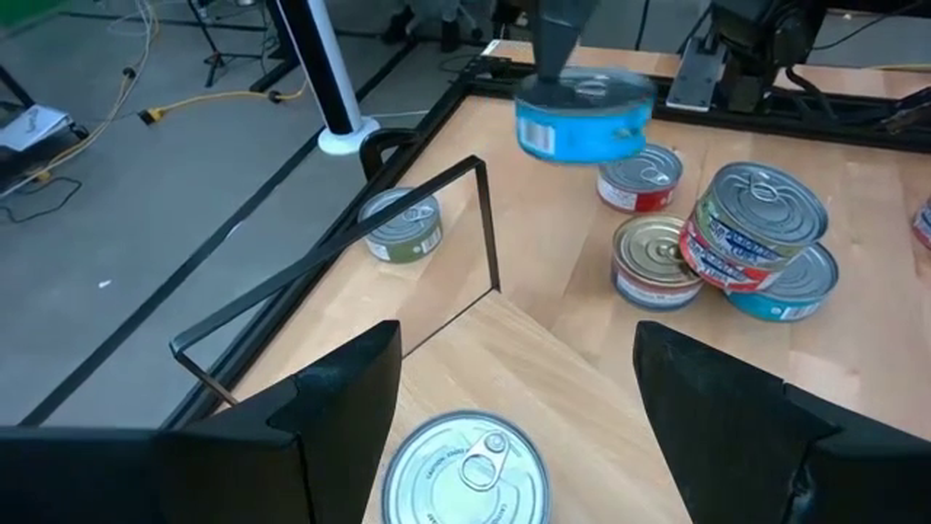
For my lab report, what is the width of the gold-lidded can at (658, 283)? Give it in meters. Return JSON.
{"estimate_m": 0.062}
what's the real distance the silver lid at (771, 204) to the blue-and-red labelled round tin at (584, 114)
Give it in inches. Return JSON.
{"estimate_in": 7.6}
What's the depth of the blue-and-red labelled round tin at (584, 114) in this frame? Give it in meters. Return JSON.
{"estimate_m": 0.265}
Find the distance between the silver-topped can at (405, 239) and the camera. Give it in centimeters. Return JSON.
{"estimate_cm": 47.2}
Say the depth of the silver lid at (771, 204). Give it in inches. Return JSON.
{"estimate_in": 14.0}
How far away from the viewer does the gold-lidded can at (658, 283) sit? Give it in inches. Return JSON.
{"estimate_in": 15.4}
